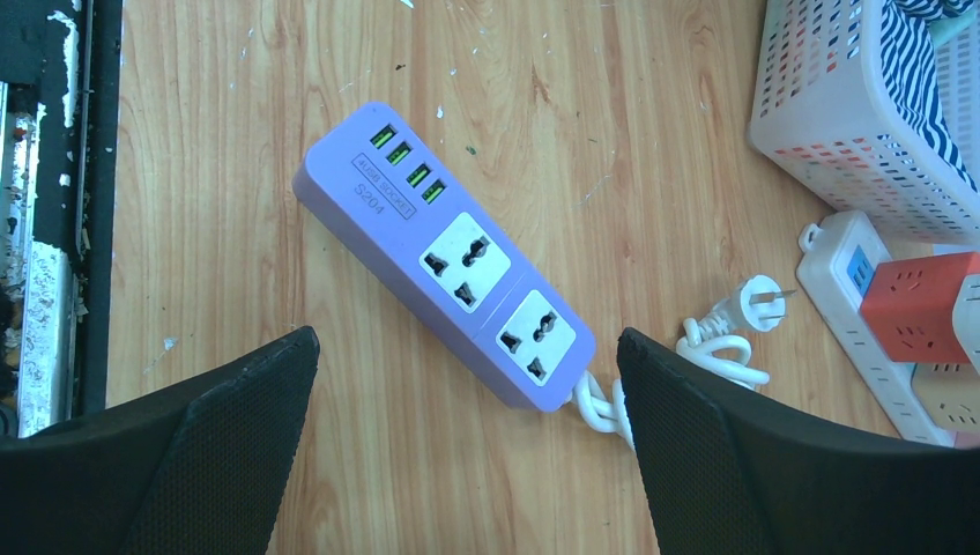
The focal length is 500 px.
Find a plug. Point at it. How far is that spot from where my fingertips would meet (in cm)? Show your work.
Where the fingertips would meet: at (465, 340), depth ≈ 14.9 cm
Plug: at (376, 185), depth ≈ 20.5 cm
Forward = object depth − fingertip depth = 20.5 − 14.9 = 5.6 cm
Right of the fingertips ≈ -3.9 cm
Down from the fingertips ≈ -5.6 cm
Total distance = √(forward² + right² + down²) = √(5.6² + (-3.9)² + (-5.6)²) = 8.8 cm
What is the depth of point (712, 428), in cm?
8.7
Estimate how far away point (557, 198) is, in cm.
28.9
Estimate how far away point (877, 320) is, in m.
0.372
